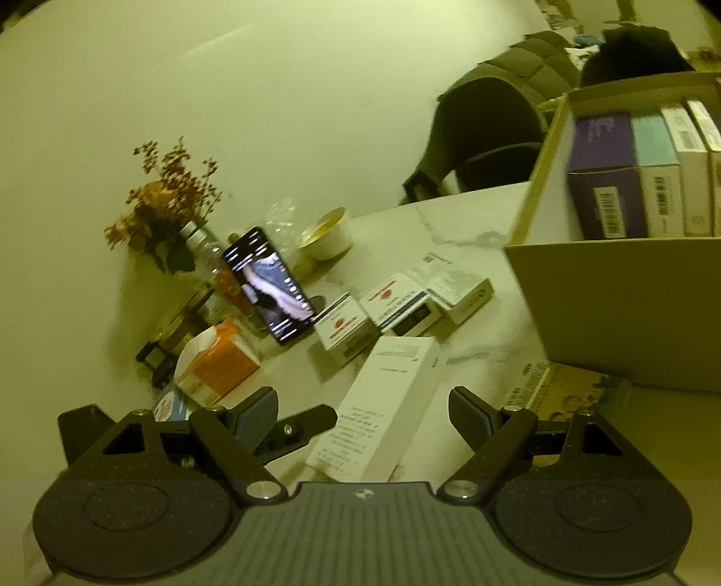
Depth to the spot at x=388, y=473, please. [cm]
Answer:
23.6 centimetres
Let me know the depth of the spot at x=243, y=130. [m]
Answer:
0.743 metres
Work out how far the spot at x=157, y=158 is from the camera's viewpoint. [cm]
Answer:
61.4 centimetres
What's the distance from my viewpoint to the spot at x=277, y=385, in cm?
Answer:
43.4 centimetres
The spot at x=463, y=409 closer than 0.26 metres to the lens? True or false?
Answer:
True
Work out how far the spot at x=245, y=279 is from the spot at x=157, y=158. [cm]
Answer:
45.8 centimetres
